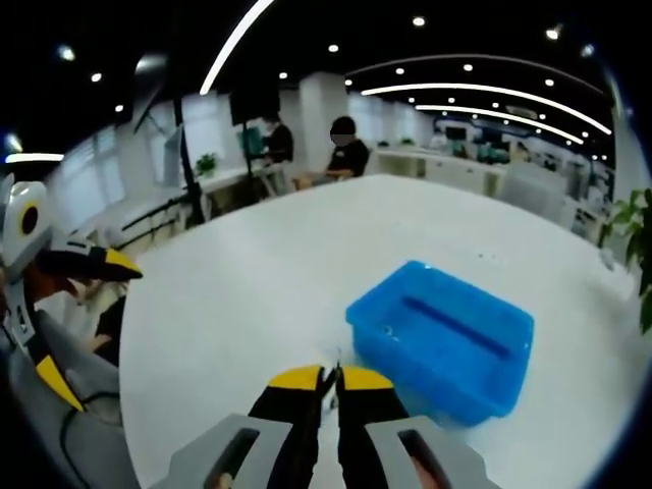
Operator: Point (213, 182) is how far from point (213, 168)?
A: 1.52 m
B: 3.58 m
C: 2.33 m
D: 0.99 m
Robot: D
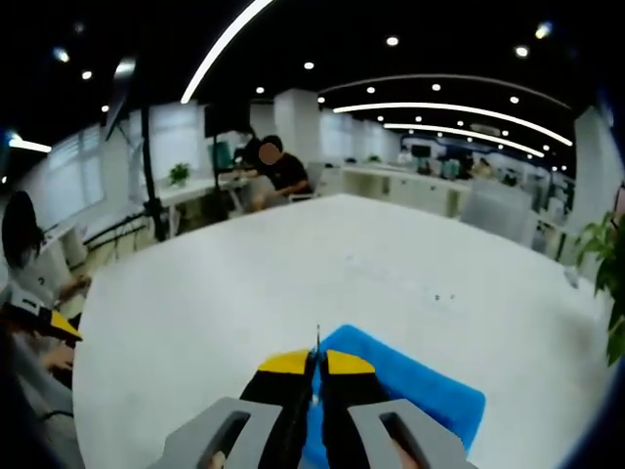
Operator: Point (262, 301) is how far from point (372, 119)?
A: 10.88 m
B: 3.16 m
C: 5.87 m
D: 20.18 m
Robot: C
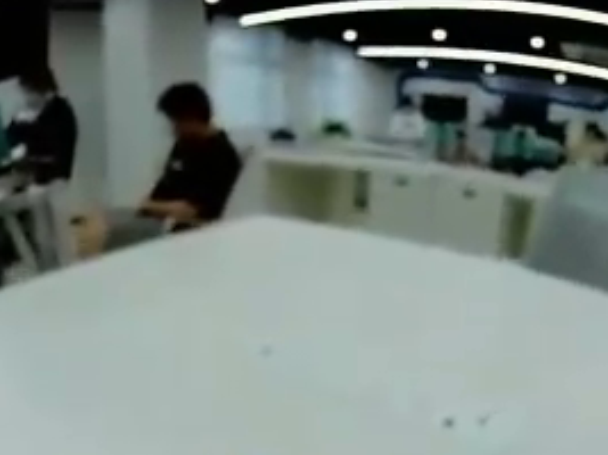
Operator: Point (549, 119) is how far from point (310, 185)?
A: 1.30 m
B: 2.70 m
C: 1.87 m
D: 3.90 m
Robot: B
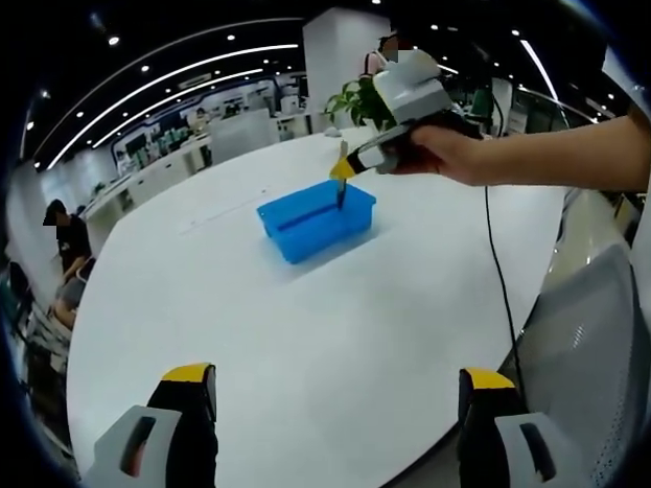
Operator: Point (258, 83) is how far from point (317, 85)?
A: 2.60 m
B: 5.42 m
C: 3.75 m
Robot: A
